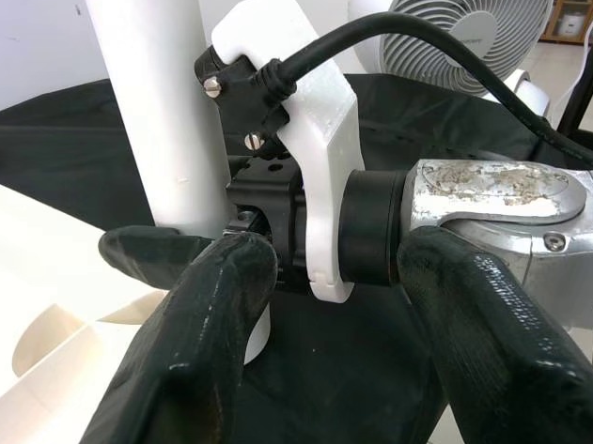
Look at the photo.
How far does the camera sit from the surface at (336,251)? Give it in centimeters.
approximately 14.0 cm

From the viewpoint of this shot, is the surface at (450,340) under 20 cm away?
yes

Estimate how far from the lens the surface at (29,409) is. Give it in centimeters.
approximately 15.8 cm

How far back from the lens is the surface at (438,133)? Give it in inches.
approximately 16.7 in

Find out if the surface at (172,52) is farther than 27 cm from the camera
no

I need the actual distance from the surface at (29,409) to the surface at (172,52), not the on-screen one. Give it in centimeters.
approximately 15.4 cm

